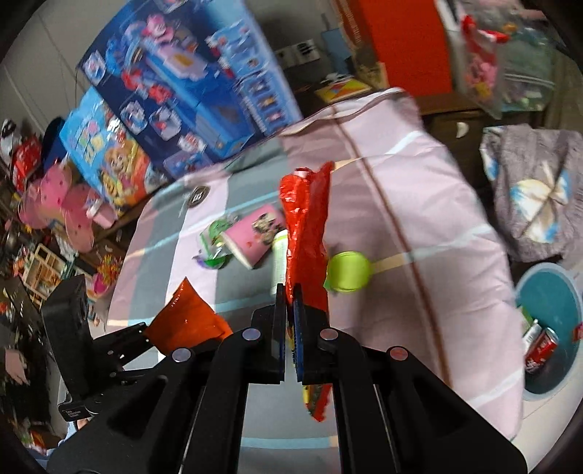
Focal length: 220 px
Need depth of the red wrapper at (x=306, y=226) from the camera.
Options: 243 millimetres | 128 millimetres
128 millimetres
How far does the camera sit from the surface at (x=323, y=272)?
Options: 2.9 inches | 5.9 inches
5.9 inches
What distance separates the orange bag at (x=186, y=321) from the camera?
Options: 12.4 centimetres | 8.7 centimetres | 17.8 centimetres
17.8 centimetres
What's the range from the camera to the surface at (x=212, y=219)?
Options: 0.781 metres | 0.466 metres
0.466 metres
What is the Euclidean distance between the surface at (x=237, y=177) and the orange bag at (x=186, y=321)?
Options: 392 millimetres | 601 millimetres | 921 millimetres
392 millimetres
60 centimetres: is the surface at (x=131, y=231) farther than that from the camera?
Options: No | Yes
Yes
